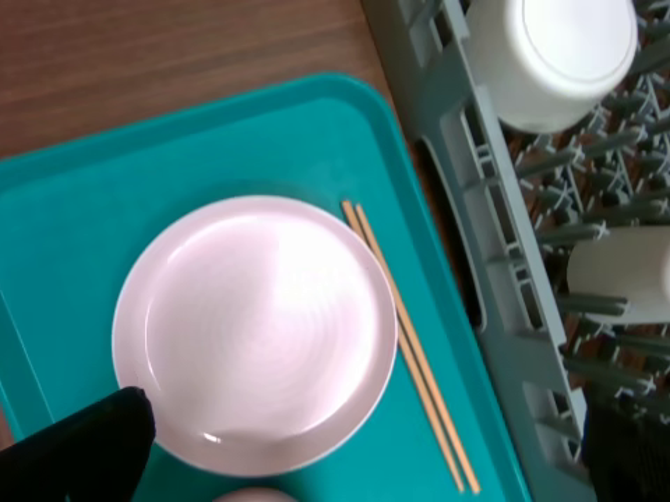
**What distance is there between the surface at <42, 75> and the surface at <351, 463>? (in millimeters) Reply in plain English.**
Between the surface at <42, 75> and the surface at <351, 463>, the distance is 345 mm.

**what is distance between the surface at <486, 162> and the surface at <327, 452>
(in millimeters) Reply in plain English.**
Measured in 3D, the distance from the surface at <486, 162> to the surface at <327, 452> is 222 mm.

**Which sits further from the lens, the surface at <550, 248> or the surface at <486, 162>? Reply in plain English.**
Comparing the surface at <486, 162> with the surface at <550, 248>, the object at greater depth is the surface at <550, 248>.

